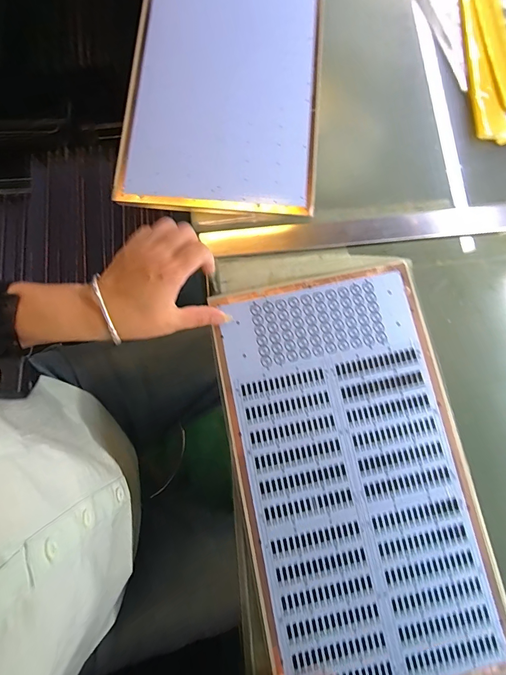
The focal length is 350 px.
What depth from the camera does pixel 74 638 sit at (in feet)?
0.871

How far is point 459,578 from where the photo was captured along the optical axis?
33.9 cm

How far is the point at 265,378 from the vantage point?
367mm

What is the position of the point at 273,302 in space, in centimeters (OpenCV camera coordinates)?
(2.3, -3.9, 37.6)

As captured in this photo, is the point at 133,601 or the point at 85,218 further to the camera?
the point at 85,218

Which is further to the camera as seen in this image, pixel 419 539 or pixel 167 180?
pixel 167 180

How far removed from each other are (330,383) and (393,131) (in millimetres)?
314

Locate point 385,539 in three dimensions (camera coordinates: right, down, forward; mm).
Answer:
(129, 193, 345)

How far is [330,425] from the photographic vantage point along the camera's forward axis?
360 millimetres

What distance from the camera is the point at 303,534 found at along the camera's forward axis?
1.144 ft

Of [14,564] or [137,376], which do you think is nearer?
[14,564]

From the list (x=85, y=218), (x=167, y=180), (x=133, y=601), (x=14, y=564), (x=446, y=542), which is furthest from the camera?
(x=85, y=218)

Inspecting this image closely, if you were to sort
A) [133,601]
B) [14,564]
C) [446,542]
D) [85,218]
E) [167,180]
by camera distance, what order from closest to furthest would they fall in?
1. [14,564]
2. [446,542]
3. [167,180]
4. [133,601]
5. [85,218]

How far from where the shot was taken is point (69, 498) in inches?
10.98

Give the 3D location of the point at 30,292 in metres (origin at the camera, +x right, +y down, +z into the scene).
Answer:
(-0.194, -0.041, 0.316)

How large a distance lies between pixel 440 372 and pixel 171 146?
15.21 inches

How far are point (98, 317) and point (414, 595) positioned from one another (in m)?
0.389

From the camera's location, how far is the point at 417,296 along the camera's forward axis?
1.219 feet

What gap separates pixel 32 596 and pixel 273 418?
216 millimetres

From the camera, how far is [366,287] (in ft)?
1.229

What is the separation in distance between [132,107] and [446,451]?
0.508 m

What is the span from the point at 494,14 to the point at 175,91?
40.2 centimetres

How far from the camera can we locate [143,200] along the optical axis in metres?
0.388
